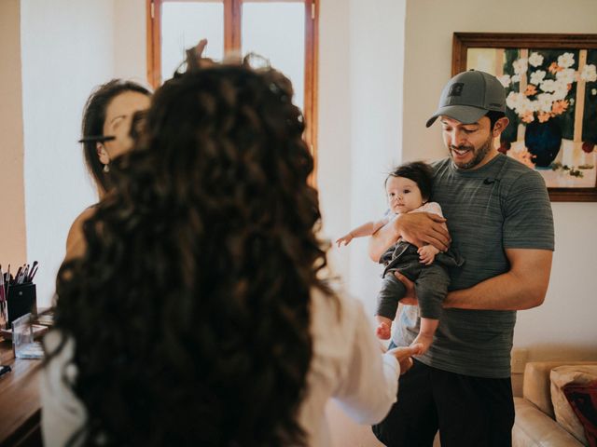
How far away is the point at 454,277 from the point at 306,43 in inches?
106

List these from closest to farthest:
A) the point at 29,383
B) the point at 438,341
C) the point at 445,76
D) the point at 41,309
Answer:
1. the point at 29,383
2. the point at 438,341
3. the point at 41,309
4. the point at 445,76

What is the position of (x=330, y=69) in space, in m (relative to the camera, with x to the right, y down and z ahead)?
(0.25, -1.21, 3.65)

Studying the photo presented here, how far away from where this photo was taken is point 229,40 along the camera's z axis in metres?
3.70

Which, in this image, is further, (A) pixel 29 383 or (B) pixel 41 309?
(B) pixel 41 309

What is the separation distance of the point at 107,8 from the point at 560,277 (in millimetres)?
3467

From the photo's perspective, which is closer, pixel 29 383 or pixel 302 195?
pixel 302 195

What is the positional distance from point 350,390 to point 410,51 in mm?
1996

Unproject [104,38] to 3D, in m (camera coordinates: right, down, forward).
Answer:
(-1.39, -1.32, 3.31)

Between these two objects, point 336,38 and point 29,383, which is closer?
point 29,383

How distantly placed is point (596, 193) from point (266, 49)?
258 centimetres

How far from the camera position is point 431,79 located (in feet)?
7.79

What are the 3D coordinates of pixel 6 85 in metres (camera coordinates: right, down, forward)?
(-1.36, -0.64, 2.15)

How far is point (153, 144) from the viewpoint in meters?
0.66

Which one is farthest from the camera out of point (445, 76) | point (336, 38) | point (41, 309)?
point (336, 38)

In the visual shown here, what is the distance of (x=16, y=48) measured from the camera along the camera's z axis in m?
2.15

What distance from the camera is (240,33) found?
3701 mm

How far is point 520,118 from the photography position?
2.38 m

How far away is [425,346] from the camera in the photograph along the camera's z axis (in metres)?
1.56

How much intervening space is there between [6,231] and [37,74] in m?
0.79

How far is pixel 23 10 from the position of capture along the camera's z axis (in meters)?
2.16

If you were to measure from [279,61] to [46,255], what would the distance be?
2.31 meters

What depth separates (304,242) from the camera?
0.72 meters
